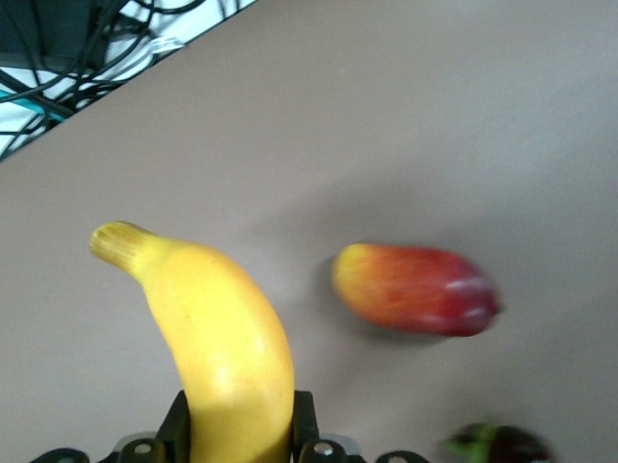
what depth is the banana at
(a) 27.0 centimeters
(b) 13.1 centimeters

b

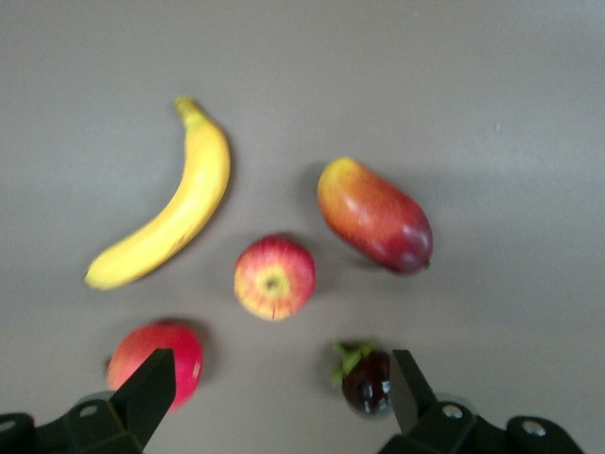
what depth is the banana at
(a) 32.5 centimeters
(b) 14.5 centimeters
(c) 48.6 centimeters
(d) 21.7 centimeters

a

